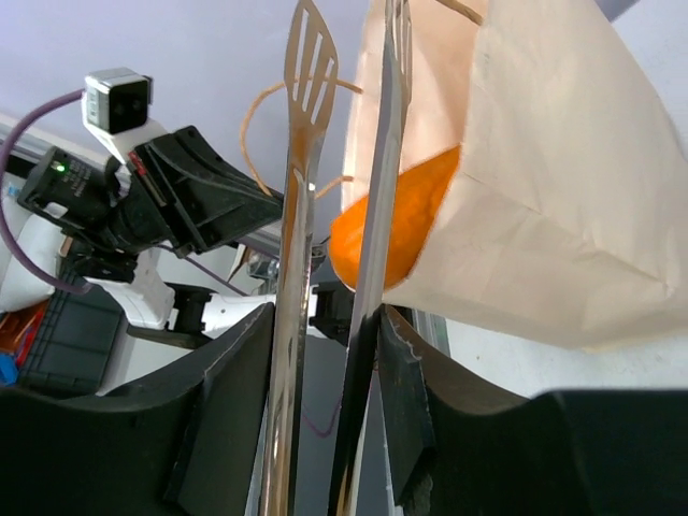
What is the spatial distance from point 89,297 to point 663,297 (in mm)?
2560

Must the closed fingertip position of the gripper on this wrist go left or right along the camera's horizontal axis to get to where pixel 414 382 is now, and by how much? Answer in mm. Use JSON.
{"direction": "right", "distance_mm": 20}

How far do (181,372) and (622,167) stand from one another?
0.32m

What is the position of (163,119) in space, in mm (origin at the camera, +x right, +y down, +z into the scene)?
(-298, -239, 692)

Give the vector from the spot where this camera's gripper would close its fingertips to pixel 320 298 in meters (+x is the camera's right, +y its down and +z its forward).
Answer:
(-0.026, 0.031, 0.439)

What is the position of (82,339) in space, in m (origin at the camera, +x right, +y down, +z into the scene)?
(-1.358, 0.388, 2.161)

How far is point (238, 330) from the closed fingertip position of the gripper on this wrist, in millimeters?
42

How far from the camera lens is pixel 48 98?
0.66m

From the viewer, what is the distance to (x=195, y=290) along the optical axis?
0.66 m

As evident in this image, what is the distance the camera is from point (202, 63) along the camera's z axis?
0.61 meters

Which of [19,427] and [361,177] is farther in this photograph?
[361,177]

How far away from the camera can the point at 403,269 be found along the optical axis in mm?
227

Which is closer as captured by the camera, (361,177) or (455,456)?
(455,456)

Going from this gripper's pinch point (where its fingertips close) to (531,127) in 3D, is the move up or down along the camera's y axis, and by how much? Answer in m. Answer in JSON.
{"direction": "up", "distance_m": 0.096}

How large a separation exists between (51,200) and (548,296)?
40.8cm

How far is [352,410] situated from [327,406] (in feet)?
2.16

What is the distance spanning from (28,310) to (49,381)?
441 mm

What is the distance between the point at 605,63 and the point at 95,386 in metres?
2.43

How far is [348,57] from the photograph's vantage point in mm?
601

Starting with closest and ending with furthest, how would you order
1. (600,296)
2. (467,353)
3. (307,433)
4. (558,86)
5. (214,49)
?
(558,86) < (600,296) < (467,353) < (214,49) < (307,433)

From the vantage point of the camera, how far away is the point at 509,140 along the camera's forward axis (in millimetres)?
230

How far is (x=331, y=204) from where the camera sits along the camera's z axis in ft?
2.87

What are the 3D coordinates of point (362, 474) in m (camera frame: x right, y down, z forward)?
(0.028, 0.313, 0.624)

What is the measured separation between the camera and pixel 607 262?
0.27 meters

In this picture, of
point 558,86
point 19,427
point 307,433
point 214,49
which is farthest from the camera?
point 307,433

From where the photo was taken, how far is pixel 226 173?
0.35 meters

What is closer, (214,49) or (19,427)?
(19,427)
